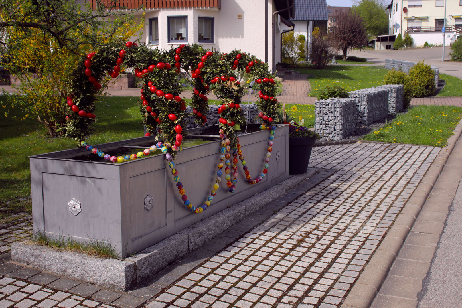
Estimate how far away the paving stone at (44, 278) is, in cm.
381.4
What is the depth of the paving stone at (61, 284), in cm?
371.5
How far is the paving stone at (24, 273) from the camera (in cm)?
390.6
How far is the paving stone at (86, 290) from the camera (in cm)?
362.3
